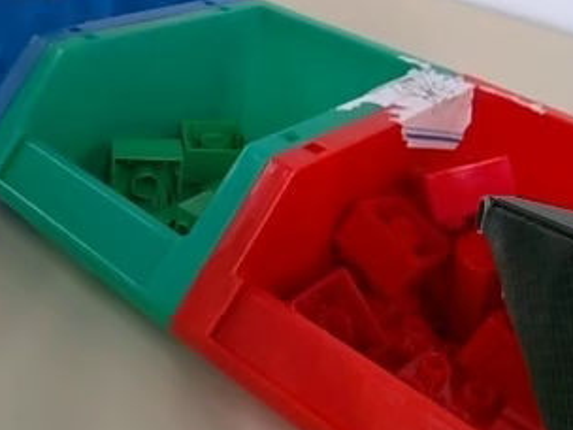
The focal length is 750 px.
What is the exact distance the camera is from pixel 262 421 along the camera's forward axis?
0.806 feet

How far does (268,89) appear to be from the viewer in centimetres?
39.2

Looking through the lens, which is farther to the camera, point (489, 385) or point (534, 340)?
point (489, 385)

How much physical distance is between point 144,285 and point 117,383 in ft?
0.111

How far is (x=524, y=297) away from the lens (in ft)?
0.316

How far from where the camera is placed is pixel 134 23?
327mm

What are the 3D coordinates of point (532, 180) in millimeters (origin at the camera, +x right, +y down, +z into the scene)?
(102, -15, 326)

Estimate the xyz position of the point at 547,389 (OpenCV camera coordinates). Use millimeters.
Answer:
(30, 20, 92)

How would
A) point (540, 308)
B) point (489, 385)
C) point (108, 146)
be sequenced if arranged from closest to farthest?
point (540, 308), point (489, 385), point (108, 146)

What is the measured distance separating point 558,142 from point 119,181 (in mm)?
184

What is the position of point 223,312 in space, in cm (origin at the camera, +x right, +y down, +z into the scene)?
(-2.0, 3.0, 23.5)

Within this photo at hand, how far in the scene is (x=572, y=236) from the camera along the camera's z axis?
0.085 m

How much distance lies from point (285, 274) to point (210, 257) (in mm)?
34

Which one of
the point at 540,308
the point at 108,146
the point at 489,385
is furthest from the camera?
the point at 108,146

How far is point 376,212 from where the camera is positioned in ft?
0.943

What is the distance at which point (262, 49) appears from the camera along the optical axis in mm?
391

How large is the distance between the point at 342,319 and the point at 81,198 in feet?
0.343

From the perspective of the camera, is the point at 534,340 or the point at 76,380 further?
the point at 76,380

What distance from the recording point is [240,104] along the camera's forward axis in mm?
398

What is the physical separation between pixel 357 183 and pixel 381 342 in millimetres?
60

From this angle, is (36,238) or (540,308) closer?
(540,308)

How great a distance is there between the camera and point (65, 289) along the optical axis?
284mm

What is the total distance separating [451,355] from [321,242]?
2.31 inches
